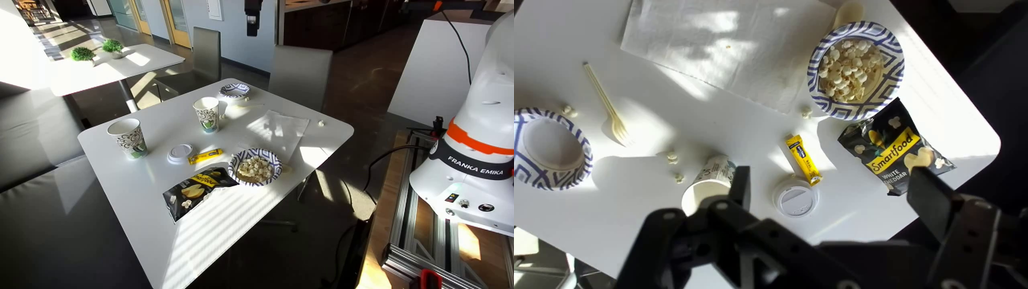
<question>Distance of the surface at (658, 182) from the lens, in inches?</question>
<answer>about 21.9 in</answer>
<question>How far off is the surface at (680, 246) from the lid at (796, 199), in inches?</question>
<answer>about 18.9 in</answer>
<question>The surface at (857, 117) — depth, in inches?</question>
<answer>about 19.2 in</answer>
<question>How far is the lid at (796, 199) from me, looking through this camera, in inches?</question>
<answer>about 22.5 in</answer>
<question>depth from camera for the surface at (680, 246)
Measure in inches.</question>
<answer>about 4.0 in</answer>
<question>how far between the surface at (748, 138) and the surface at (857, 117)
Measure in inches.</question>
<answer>about 7.5 in</answer>
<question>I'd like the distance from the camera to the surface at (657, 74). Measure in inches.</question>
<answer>about 18.7 in</answer>
